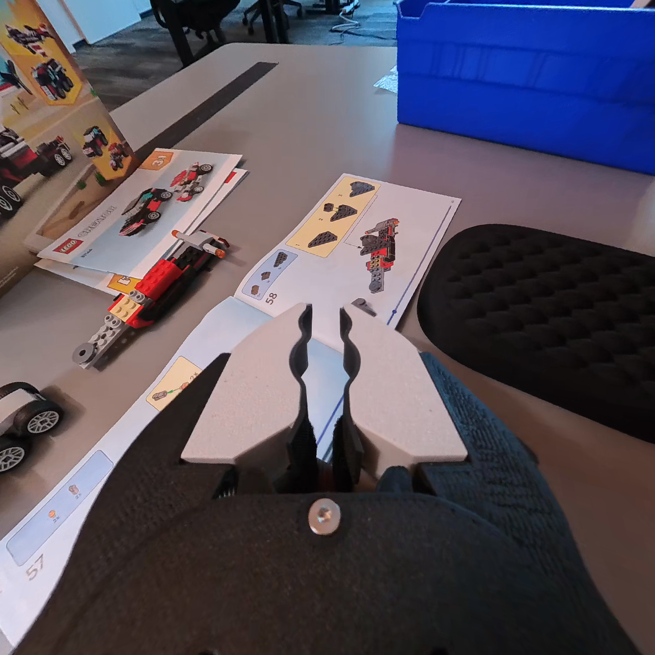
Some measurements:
Q: I'd like to know which is nearer the camera: the lego box at [39, 106] or the black padded mat at [549, 319].
A: black padded mat
Q: the depth at the wheeled lego vehicle at [25, 421]? Answer in millimetres. Leave out the unit.
A: 163
Q: Find the depth of the blue bin at [524, 78]. Answer in millimetres. Leave out the unit.
A: 246
Q: What's nearer the camera in this picture, the open instruction booklet at [354, 248] or the surface at [578, 358]?
A: surface at [578, 358]
Q: Find the depth of the surface at [36, 517]. Answer in millimetres. Leave out the unit.
A: 153
Q: Find which of the surface at [649, 349] and the surface at [402, 429] lies farther from the camera.
A: surface at [649, 349]
Q: which is nearer, the surface at [645, 225] or the surface at [31, 396]
A: surface at [31, 396]
Q: Quick one: depth of the surface at [226, 202]? Answer in millimetres. Leave out the unit.
A: 293
